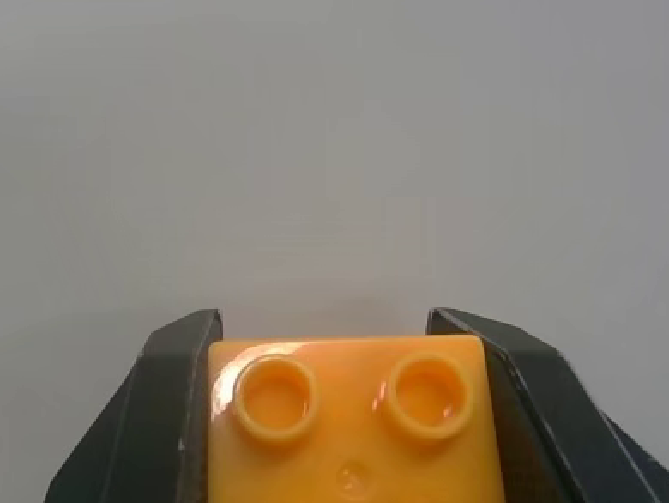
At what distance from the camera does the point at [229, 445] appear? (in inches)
That's 2.9 in.
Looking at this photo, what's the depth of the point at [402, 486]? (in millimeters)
72 mm or so.
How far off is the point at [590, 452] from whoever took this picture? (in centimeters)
I'd say 6.6 cm.
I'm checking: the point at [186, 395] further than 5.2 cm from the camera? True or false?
True.
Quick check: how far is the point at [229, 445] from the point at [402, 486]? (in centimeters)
My estimate is 1.9 cm.
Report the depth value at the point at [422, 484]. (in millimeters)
Roughly 73 mm from the viewpoint.
